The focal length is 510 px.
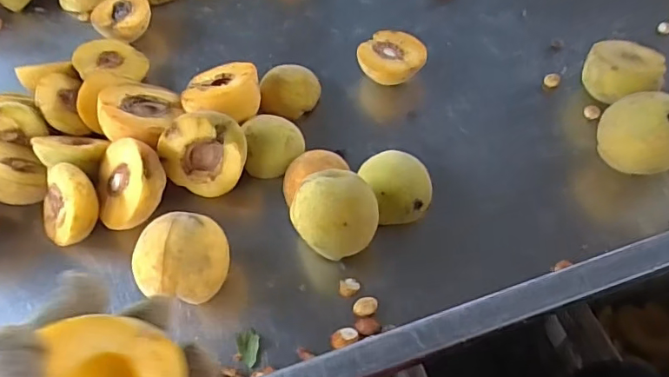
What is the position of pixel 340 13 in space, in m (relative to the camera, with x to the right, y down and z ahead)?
(0.007, -0.206, 0.605)

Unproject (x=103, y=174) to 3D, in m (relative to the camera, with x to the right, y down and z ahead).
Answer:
(-0.193, -0.012, 0.430)

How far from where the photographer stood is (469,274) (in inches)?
15.78

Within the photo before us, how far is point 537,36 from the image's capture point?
55.4 cm

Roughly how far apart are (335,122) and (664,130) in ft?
0.896

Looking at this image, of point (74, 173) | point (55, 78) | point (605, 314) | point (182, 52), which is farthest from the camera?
point (605, 314)

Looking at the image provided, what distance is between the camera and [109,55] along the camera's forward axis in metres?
0.528

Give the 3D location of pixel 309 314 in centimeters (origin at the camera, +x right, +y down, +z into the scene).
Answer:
(-1.8, 9.3, 38.2)

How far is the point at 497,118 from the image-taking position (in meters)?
0.487

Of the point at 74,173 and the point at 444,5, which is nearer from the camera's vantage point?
the point at 74,173

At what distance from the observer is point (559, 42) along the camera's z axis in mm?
544

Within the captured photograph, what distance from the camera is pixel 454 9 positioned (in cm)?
59.2

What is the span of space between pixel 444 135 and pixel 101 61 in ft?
1.146

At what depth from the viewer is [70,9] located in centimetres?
62.8

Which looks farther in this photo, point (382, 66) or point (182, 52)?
point (182, 52)

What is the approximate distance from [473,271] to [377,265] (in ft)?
0.245

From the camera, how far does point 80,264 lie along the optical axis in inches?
16.44

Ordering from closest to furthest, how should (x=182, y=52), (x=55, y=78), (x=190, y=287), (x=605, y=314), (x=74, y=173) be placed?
1. (x=190, y=287)
2. (x=74, y=173)
3. (x=55, y=78)
4. (x=182, y=52)
5. (x=605, y=314)

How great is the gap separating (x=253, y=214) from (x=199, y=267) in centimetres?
10.3

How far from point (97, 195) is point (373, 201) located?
23.3 cm

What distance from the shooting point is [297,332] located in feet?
1.228

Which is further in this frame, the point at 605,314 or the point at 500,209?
the point at 605,314

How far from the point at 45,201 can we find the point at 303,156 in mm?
220
